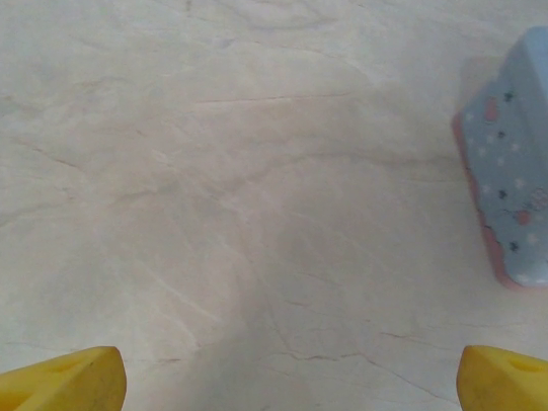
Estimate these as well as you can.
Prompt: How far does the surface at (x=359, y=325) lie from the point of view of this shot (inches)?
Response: 8.2

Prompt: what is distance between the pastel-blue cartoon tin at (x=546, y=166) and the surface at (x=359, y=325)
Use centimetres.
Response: 12.2

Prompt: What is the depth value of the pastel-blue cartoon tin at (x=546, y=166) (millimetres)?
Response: 189

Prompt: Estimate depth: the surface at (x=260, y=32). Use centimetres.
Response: 28.1

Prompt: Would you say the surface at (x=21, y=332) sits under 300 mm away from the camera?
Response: Yes

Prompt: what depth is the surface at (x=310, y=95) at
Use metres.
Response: 0.264

